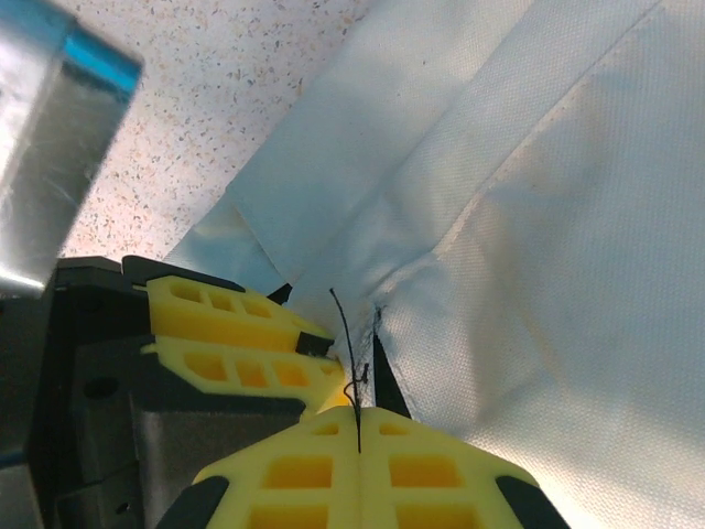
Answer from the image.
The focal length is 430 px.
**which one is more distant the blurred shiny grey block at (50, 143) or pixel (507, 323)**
pixel (507, 323)

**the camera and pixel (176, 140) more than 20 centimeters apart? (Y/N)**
Y

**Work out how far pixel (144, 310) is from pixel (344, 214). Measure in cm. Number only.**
9.0

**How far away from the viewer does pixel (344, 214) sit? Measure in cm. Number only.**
18.1

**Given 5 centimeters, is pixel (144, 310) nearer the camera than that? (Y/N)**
N

